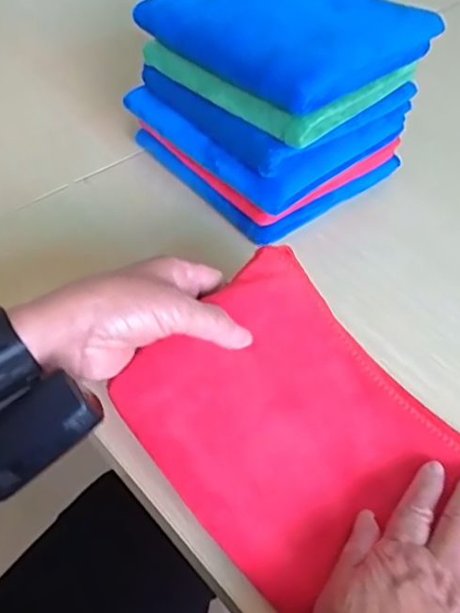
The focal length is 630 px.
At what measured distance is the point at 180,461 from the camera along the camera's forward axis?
0.35 meters

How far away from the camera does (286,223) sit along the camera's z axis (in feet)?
1.70

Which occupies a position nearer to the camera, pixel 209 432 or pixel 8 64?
pixel 209 432

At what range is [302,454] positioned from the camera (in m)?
0.36

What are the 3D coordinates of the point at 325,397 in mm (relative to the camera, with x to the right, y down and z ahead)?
(58, 56, 386)

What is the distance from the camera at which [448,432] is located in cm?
39.8

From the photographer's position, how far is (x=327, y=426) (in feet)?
1.24

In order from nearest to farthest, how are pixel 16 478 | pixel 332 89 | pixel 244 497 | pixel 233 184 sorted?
pixel 16 478 → pixel 244 497 → pixel 332 89 → pixel 233 184

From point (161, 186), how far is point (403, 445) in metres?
0.72

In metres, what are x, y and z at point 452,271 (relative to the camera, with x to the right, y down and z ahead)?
(0.188, -0.030, 0.542)

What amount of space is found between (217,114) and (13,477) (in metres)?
0.31

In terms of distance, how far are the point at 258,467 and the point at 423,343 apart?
18.5 centimetres

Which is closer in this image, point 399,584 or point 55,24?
point 399,584

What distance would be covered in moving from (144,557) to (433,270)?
0.35 meters

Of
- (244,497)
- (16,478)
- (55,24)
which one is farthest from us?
(55,24)

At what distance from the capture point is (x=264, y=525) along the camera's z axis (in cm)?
33.8

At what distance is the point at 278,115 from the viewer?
17.54 inches

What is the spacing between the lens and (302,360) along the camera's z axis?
1.275ft

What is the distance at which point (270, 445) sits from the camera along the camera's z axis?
35.9 centimetres

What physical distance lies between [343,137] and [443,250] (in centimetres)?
14.7

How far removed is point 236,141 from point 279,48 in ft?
0.23

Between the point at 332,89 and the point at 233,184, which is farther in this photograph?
the point at 233,184

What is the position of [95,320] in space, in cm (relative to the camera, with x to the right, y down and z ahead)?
(-7.0, 0.7, 32.3)
